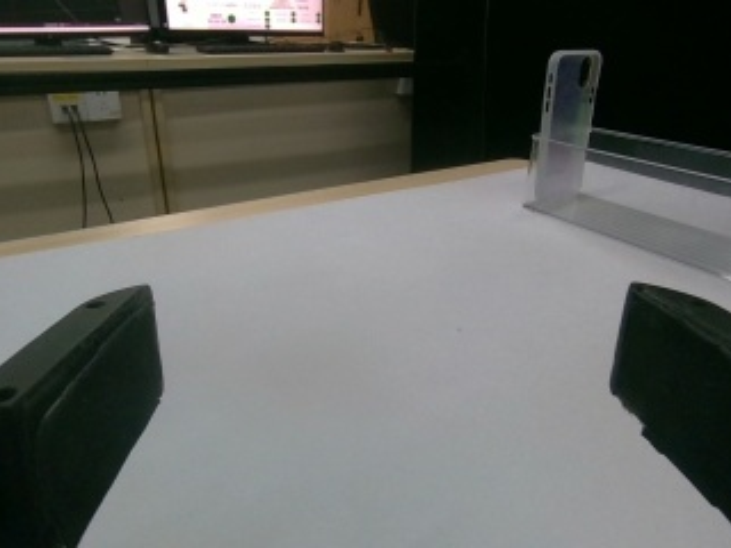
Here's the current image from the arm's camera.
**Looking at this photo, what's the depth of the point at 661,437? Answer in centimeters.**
8.7 centimeters

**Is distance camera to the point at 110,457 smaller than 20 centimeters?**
yes

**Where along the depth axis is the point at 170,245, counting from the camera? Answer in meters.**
0.399 meters

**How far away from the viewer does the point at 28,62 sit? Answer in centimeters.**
87.2 centimeters

